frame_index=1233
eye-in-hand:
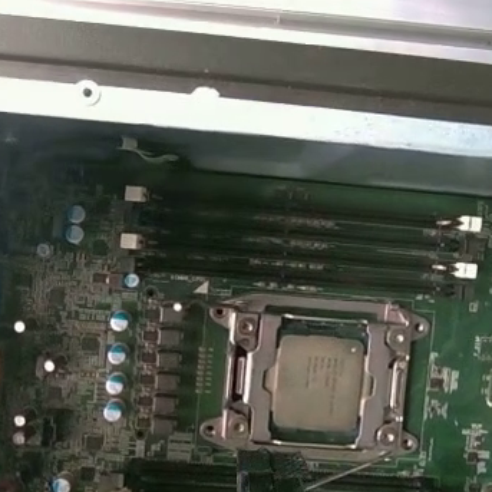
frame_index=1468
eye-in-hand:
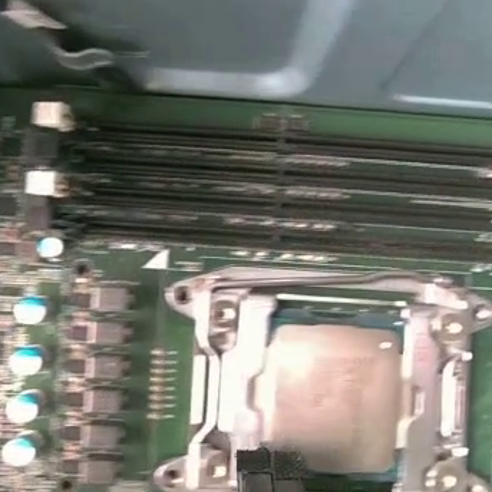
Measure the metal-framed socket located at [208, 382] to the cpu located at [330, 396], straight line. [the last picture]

~3.7 cm.

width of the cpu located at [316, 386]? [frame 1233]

~4.3 cm.

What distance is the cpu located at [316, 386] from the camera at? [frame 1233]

~26.3 cm.

